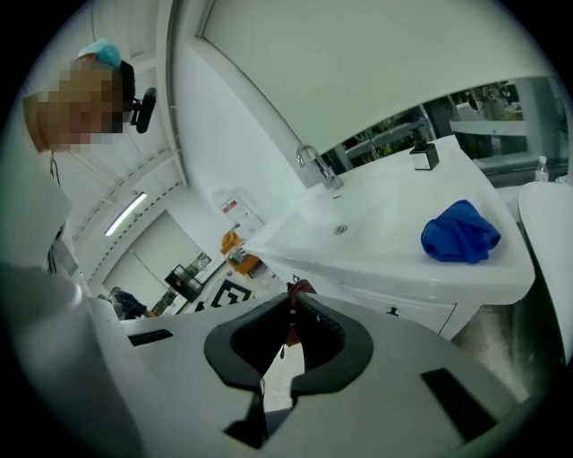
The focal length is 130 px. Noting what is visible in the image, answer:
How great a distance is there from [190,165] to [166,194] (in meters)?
1.967

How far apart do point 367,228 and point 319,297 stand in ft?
1.343

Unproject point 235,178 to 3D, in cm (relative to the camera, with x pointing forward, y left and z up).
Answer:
(133.4, 60.0, 52.5)

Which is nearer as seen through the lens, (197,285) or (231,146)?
(231,146)

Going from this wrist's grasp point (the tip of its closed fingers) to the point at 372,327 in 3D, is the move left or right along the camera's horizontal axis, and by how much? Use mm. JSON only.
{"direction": "right", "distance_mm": 51}

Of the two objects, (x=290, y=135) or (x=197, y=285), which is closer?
(x=290, y=135)

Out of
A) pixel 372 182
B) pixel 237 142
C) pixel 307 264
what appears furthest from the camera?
pixel 237 142

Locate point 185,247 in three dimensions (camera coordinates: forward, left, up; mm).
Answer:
(3402, 3126, -579)

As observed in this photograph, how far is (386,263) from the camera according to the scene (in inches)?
6.90

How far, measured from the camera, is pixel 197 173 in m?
2.148

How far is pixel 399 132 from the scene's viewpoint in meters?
0.723

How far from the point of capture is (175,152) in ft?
6.101

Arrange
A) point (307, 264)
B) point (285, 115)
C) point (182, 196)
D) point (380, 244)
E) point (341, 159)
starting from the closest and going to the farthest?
point (307, 264)
point (380, 244)
point (285, 115)
point (341, 159)
point (182, 196)

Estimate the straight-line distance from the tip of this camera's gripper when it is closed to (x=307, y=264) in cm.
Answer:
19.9

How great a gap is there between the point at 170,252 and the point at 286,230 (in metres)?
4.353

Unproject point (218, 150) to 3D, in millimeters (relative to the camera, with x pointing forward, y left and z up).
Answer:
(1152, 734, 771)

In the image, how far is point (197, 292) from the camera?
335.7 cm

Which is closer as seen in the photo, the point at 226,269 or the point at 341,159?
the point at 341,159

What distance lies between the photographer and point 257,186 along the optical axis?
46.16 inches

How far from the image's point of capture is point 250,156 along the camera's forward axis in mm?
940

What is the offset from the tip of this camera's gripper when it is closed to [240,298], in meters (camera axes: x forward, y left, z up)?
(0.093, 0.076, -0.062)

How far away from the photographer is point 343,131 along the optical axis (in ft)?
1.928

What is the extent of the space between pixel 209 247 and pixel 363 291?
4.251 meters

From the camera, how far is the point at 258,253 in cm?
60.4

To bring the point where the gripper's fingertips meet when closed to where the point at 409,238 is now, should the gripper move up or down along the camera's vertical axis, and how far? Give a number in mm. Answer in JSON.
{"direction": "up", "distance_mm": 28}

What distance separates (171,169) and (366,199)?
3.870 m

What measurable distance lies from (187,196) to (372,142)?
4396mm
